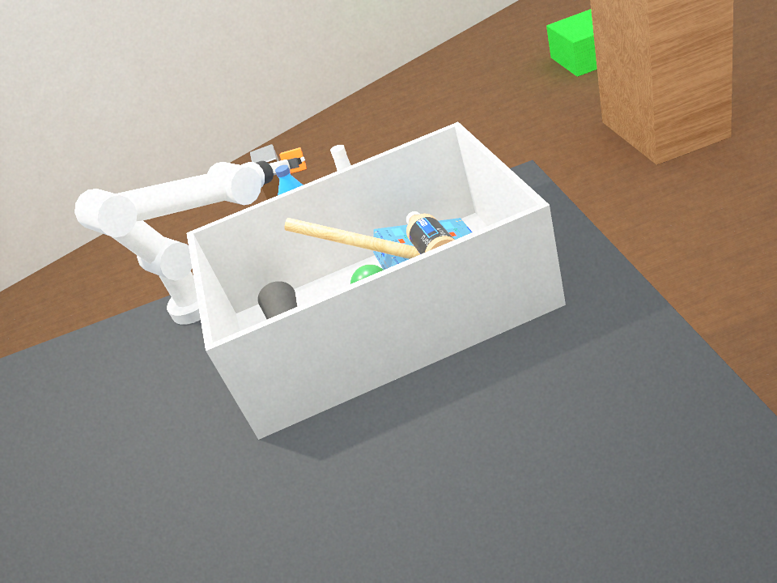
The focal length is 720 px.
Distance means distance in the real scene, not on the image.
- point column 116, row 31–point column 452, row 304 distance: 3.4 m
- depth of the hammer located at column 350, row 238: 1.4 m
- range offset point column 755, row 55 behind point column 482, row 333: 2.5 m
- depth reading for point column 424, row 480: 1.1 m
